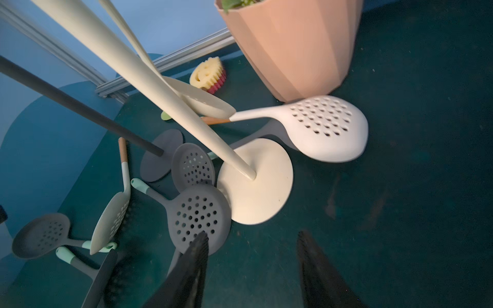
How far apart are the jaw tips and the white skimmer at pixel <325, 127>? [centimeters] Return JSON. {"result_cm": 18.1}
